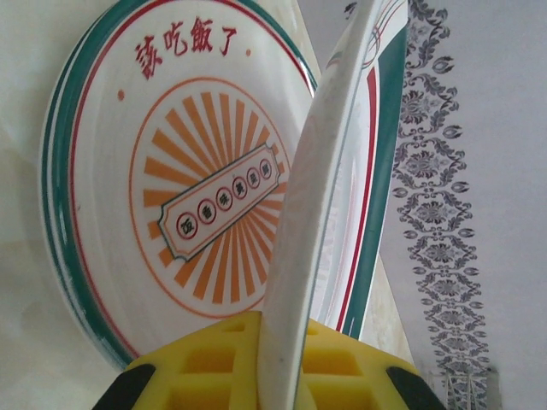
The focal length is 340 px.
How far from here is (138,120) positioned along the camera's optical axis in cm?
13.6

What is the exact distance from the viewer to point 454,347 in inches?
18.63

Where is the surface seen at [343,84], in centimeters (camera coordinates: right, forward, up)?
(1.5, 6.8, 2.5)

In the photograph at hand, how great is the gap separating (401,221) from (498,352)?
0.816ft

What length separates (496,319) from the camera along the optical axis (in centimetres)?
40.8

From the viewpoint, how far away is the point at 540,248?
1.072 feet

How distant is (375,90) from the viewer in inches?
5.61

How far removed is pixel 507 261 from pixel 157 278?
0.37 metres

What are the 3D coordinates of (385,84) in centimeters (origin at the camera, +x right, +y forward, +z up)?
(5.1, 14.4, 5.3)

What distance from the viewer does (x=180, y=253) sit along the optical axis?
0.15 meters

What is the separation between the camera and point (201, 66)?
164 millimetres

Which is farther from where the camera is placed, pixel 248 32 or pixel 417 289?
pixel 417 289

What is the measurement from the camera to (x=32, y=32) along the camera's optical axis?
118 millimetres

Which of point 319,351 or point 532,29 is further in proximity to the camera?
point 532,29

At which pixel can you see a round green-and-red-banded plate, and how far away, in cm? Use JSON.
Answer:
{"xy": [111, 171], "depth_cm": 12.6}

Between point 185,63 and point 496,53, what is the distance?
23.0 cm

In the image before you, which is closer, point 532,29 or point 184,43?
point 184,43

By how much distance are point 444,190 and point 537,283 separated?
0.487ft
